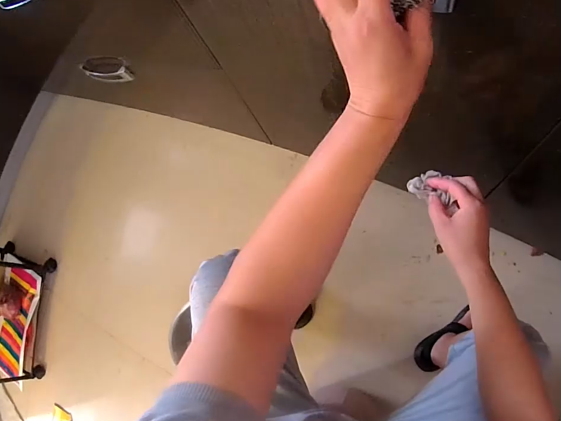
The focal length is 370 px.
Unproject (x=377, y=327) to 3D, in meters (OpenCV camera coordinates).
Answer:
(0.232, 0.278, 0.826)

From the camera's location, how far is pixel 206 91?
0.774 m

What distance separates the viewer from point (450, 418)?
371mm

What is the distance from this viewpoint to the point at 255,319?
265mm

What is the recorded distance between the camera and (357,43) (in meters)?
0.225

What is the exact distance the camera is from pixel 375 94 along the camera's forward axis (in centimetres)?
24.9

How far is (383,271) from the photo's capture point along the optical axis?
0.857 metres

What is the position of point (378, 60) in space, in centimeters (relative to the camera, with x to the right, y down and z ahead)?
(6.2, -10.2, 22.4)

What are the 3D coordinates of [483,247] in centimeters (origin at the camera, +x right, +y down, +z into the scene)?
(22.9, 3.6, 36.8)

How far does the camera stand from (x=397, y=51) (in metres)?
0.220

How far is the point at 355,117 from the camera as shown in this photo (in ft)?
0.881

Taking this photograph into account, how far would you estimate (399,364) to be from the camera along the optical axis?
2.500 ft
